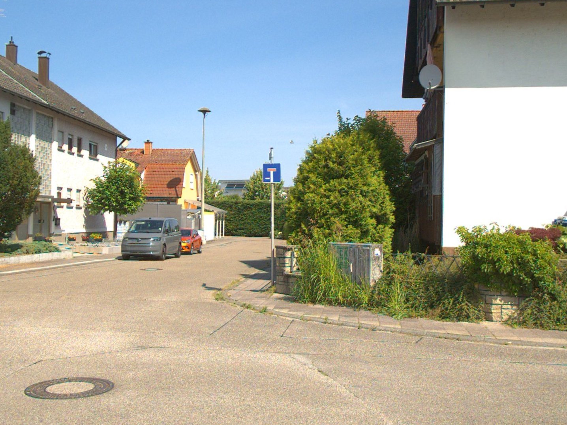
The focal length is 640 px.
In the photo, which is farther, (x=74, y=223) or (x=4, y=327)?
(x=74, y=223)

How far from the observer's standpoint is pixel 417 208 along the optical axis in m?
21.8

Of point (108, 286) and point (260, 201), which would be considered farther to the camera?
point (260, 201)

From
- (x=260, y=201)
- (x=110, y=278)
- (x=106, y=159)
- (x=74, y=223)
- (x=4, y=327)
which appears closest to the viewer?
(x=4, y=327)

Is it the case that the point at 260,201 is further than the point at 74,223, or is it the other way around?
the point at 260,201

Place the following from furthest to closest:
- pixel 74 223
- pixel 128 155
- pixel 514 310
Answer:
pixel 128 155 → pixel 74 223 → pixel 514 310

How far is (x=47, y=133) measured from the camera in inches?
1233

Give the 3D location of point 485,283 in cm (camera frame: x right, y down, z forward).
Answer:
(315, 106, 1013)

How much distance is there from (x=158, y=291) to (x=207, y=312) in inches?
148

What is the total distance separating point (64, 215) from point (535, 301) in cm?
2815

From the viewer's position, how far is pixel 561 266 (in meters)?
10.4

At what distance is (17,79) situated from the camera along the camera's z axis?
104 feet

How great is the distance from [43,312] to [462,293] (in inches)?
270

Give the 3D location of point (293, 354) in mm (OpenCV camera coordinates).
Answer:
(112, 1620, 7627)

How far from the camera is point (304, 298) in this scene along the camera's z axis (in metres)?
12.3

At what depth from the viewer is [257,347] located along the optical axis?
792 centimetres

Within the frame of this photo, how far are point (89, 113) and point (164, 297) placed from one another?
29.7 m

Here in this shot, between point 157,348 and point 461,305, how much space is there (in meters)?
4.99

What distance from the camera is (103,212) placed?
35.3 metres

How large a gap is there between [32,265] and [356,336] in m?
17.1

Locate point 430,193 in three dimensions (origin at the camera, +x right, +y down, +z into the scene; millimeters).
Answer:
(4073, -489, 17865)

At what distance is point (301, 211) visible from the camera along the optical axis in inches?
700

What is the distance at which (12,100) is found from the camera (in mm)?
27591
